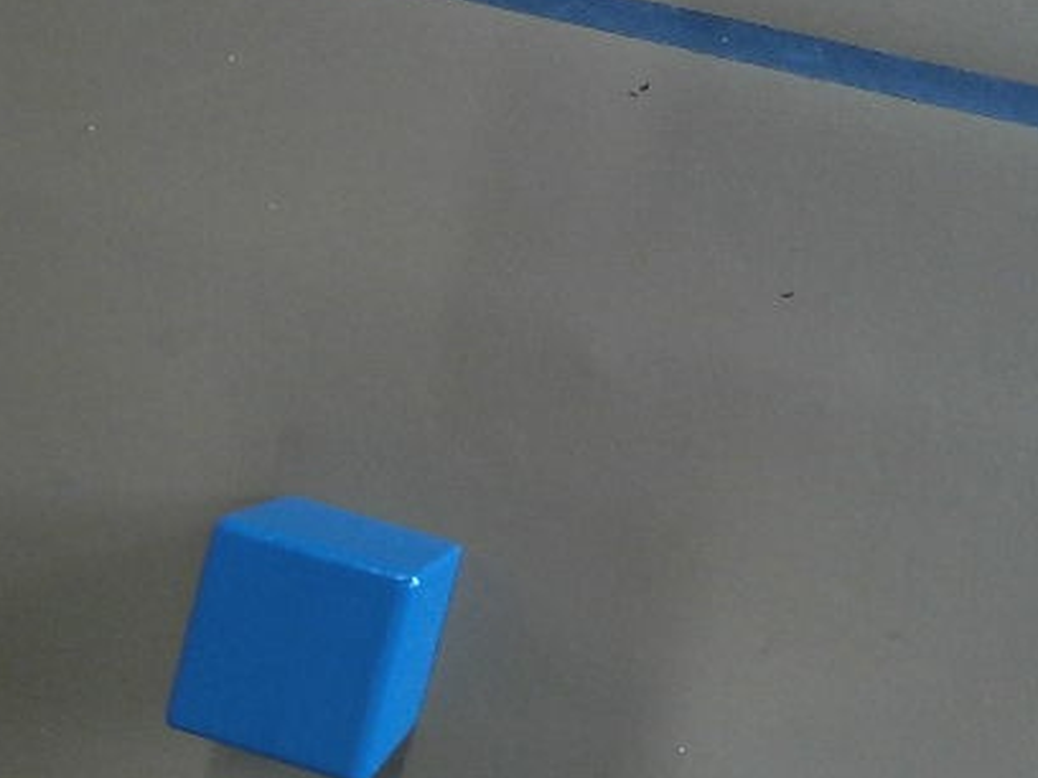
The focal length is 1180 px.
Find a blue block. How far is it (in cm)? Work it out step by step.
Position in the image: (309, 654)
Endpoints: (276, 756), (349, 515)
Apparent size = sqrt((349 - 276)^2 + (756 - 515)^2) = 252 px
Physical size: about 6.0 cm
Depth = focal length * physical size / apparent size = 1180 * 6.0 / 252 = 28.1 cm
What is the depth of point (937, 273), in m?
0.30
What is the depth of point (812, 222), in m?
0.30
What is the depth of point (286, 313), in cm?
31.1
